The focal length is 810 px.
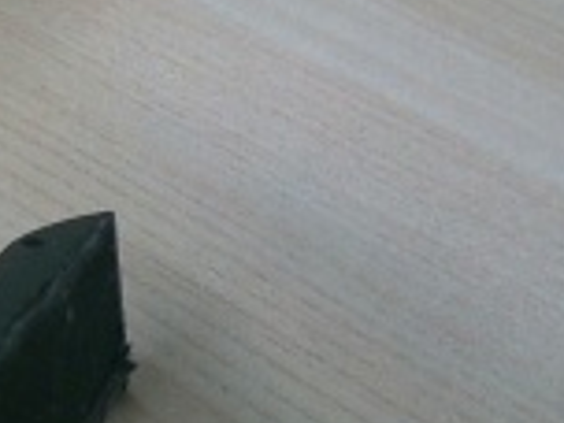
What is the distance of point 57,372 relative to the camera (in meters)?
0.075

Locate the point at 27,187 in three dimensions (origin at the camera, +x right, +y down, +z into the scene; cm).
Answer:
(-3.6, -0.4, 12.1)

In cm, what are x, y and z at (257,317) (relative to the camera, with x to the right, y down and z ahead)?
(-0.3, 1.4, 10.8)

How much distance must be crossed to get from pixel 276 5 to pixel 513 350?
0.069 m

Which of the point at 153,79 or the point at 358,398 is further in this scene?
the point at 153,79

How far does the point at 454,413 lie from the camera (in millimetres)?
99

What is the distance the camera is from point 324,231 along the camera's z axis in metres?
0.113

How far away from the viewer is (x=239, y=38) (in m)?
0.132

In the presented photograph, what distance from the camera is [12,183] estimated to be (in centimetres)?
12.1

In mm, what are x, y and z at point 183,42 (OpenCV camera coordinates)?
(-16, -27, 132)

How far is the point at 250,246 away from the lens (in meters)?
0.113

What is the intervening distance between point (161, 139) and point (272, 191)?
19 mm

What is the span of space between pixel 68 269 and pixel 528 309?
6.0 cm

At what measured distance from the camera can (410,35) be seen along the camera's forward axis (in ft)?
0.425

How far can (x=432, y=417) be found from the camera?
0.326ft

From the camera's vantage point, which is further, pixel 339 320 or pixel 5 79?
pixel 5 79

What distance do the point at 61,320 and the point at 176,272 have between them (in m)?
0.037

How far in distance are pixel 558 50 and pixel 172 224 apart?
0.067 m

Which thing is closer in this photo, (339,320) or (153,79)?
(339,320)

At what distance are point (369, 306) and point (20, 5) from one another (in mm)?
79

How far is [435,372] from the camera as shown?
0.102 metres
